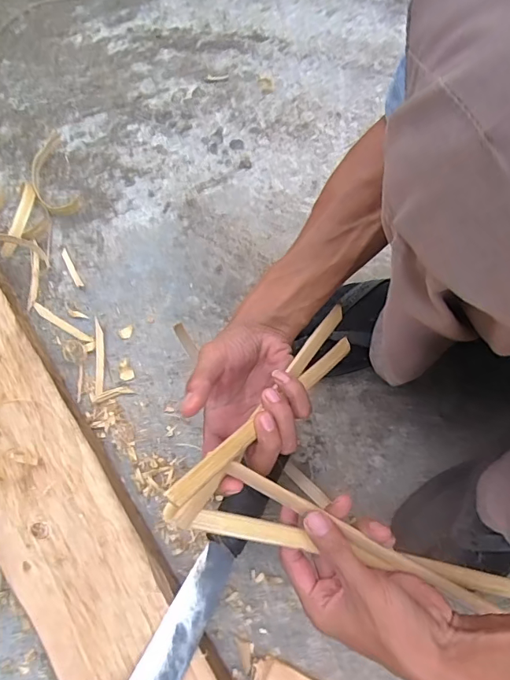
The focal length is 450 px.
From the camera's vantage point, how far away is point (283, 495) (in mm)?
334

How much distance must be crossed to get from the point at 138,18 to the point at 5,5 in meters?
0.224

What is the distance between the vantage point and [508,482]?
0.382m

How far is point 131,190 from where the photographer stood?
2.070ft

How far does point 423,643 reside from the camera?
0.985ft

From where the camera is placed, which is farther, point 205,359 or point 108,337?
point 108,337

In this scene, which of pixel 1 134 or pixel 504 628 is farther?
pixel 1 134

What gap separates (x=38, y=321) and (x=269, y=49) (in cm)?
56.6

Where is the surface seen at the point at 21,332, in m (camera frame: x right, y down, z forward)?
(-0.255, -0.008, 0.493)

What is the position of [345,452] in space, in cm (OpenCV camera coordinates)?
(10.2, 12.7, 51.1)

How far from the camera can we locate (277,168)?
2.133 feet

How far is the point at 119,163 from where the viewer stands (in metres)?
0.646

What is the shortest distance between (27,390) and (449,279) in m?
0.444

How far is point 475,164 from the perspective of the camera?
0.133m

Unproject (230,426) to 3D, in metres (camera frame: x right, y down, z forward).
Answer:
(-0.020, 0.071, 0.366)

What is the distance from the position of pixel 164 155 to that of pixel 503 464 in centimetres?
57.8

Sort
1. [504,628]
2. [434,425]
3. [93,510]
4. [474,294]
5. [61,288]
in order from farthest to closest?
[61,288] → [434,425] → [93,510] → [504,628] → [474,294]

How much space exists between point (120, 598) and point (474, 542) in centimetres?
34.0

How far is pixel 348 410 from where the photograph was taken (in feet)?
1.739

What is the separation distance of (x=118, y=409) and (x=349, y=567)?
0.312 meters

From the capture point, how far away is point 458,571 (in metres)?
0.384

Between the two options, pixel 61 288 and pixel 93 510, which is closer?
pixel 93 510

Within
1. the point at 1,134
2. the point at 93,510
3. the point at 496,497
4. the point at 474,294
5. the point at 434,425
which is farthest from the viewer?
the point at 1,134
